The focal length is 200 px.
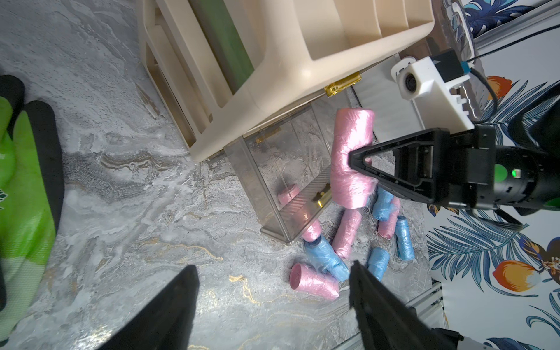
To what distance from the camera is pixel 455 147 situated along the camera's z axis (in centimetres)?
19.0

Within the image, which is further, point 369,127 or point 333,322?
point 333,322

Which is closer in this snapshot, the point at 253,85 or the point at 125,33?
the point at 253,85

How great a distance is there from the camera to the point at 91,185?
0.235 metres

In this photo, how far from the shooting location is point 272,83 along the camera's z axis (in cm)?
9.8

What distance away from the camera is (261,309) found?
32.6 cm

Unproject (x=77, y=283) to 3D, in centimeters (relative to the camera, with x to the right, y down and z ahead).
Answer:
(-22.3, 12.5, 21.9)

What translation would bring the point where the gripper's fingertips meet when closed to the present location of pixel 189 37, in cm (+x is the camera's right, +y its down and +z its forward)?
(-6.2, -13.7, 4.6)

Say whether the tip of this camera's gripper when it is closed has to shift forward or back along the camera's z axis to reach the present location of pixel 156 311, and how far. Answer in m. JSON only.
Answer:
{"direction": "back", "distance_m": 0.027}

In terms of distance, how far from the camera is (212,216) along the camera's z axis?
303 millimetres

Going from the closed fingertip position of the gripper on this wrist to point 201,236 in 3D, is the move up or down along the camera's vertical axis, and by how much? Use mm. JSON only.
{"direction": "down", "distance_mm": 48}

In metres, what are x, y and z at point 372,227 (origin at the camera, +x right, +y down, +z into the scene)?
(0.252, 0.150, 0.508)

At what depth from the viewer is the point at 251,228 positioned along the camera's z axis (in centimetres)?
33.4

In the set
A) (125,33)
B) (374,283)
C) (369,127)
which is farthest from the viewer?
(125,33)

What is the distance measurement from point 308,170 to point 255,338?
290 millimetres

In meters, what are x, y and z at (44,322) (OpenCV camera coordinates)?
(-0.241, 0.154, 0.204)

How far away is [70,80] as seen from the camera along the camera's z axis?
236 millimetres

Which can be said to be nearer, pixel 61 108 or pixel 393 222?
pixel 61 108

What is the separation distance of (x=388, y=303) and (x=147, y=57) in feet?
1.032

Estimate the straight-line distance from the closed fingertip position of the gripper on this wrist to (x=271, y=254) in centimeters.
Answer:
27.1

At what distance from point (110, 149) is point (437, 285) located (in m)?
0.959

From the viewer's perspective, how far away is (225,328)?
0.294 metres

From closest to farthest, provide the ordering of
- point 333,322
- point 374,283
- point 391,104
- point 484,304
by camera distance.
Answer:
point 374,283, point 333,322, point 391,104, point 484,304

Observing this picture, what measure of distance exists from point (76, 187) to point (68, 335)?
14.9 cm

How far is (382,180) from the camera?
0.214 m

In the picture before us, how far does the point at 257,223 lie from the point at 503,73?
841 millimetres

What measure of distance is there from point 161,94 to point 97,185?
131 mm
